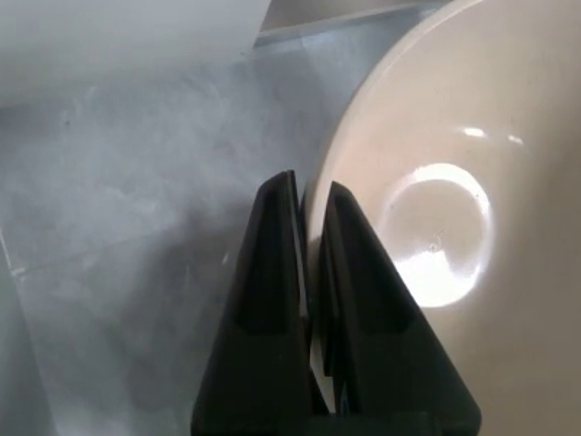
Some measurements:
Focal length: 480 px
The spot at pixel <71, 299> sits 69.4 centimeters from the camera.
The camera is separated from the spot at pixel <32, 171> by 68.9 centimeters.
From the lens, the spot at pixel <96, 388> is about 69.5 centimeters away.
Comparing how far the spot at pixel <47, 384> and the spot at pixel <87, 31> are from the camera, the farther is the spot at pixel <47, 384>.
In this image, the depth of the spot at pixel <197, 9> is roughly 53.2 centimeters.
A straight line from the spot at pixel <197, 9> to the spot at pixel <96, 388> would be 55.3 centimeters long.
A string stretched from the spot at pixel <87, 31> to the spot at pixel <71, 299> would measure 39.5 centimeters.
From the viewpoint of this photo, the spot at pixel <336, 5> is 74.0 centimeters away.
